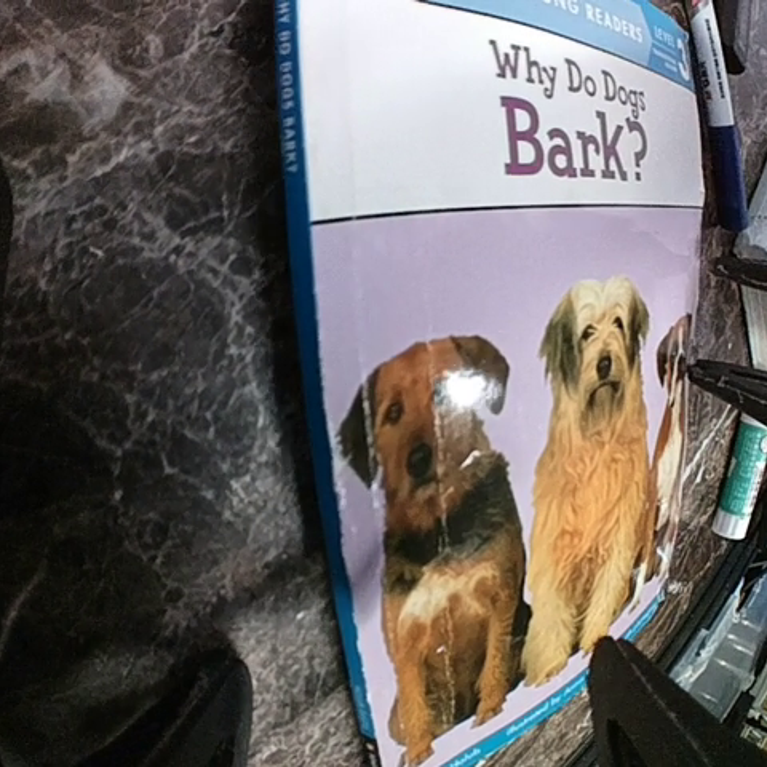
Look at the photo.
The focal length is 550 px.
### Right or left: which way to slide the gripper toward the cover at pixel column 470, row 416? Tell me briefly.
From what I can see, right.

### How far does the hand need to go straight ahead to be even with the cover at pixel column 470, row 416 (cm)? Tell me briefly.
3.7 centimetres.

### How far vertically does the cover at pixel column 470, row 416 sit from the gripper's forward line, in the gripper's own frame (cm)? Answer in a sentence.
That's 3.6 centimetres up, gripper frame.

